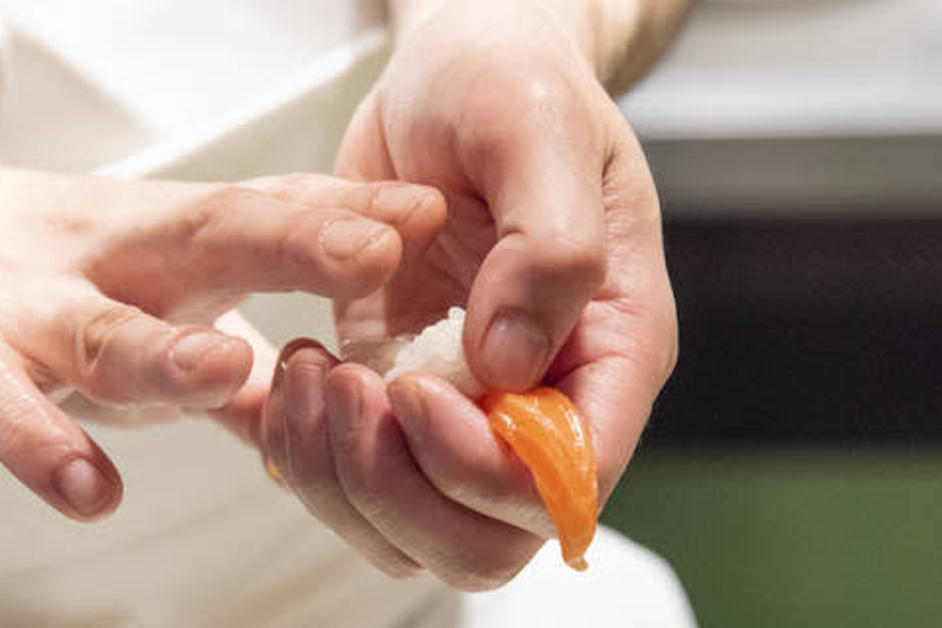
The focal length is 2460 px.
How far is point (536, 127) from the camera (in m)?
0.561
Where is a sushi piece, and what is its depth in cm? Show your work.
Position in the image: (522, 433)
Edge pixels: (427, 328), (597, 514)
Apparent span = sqrt((597 - 427)^2 + (514 - 328)^2) = 252 px
True span: about 5.5 cm
Distance from the camera = focal length * true span / apparent span = 2460 * 5.5 / 252 = 53.7 cm
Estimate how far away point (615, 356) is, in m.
0.569
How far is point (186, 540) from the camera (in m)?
0.698
